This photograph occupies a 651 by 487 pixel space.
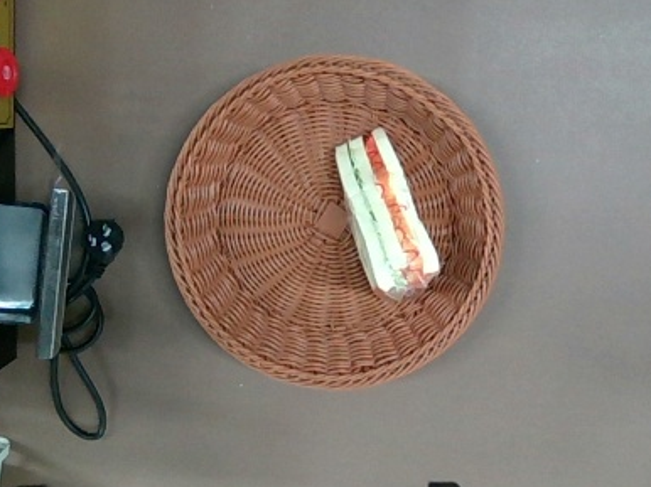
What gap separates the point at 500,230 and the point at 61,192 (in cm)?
36.8

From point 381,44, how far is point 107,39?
249mm

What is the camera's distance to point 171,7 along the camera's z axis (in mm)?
582

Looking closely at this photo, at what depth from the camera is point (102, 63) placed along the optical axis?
1.952ft

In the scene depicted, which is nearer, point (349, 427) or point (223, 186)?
point (223, 186)

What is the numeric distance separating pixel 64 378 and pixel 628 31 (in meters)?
0.624

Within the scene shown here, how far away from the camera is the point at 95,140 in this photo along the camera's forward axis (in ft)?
1.997

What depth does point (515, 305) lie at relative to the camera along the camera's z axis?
62.0 centimetres

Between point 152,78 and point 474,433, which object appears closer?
point 152,78

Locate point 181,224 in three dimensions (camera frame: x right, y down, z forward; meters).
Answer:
(-0.126, -0.016, 0.573)

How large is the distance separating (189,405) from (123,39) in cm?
35.6

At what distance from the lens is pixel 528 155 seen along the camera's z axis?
592 millimetres

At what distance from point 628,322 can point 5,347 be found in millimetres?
597

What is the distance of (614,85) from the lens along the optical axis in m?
0.577

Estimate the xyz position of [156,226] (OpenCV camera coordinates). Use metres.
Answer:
(-0.161, -0.016, 0.622)

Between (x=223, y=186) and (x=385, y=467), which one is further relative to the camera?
(x=385, y=467)

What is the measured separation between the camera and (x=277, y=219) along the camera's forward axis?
601 millimetres

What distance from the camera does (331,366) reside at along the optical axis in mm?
597

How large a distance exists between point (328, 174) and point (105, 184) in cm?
21.1

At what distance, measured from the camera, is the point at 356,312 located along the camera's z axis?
2.012 ft

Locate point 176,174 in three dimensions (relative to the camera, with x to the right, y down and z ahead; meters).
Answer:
(-0.127, -0.059, 0.557)
